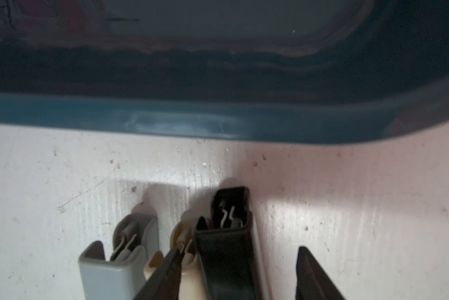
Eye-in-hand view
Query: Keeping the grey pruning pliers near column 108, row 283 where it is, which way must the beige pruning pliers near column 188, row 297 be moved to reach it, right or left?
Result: left
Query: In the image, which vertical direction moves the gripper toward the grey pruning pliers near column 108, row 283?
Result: down
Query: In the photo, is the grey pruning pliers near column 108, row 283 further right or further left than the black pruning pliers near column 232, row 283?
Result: left
